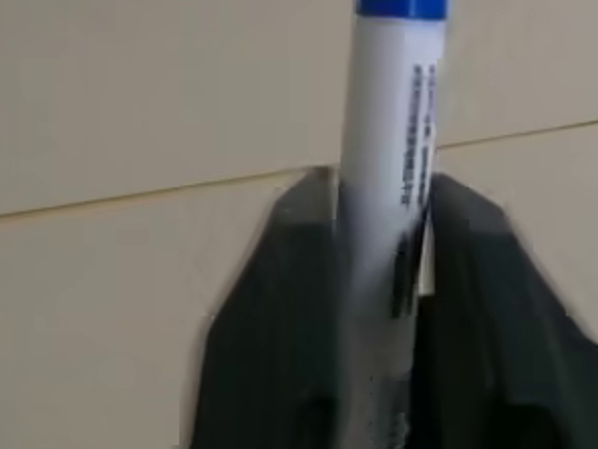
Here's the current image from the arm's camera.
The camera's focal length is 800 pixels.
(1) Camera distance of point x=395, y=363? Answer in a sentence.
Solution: Relative to the camera, point x=395, y=363 sits at a depth of 0.126 m.
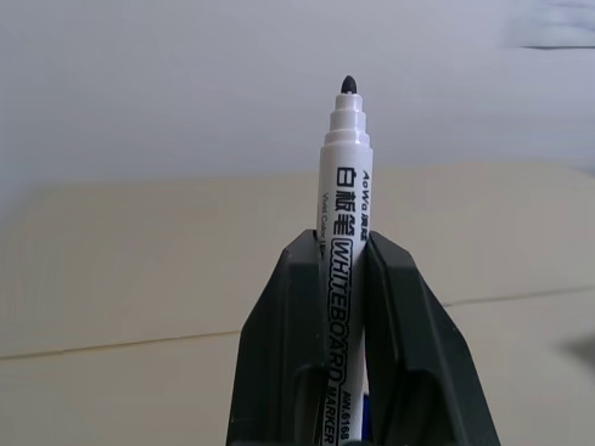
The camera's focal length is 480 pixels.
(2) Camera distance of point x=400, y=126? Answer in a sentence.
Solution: Relative to the camera, point x=400, y=126 sits at a depth of 1.087 m.
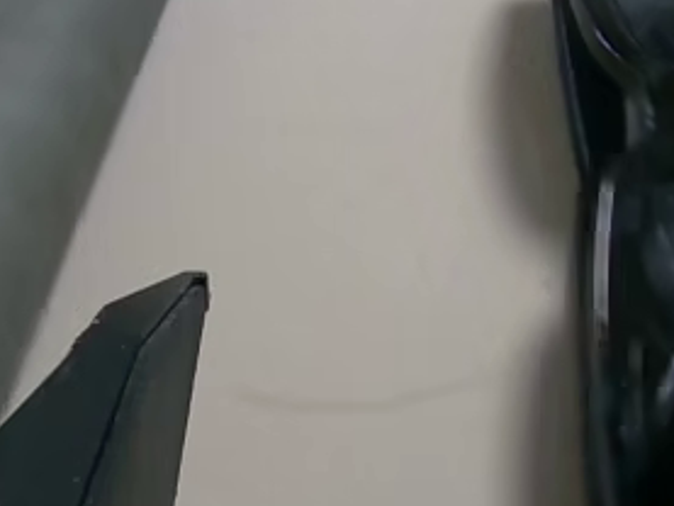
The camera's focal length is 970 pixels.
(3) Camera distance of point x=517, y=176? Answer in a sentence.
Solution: Relative to the camera, point x=517, y=176 sits at a depth of 0.177 m.
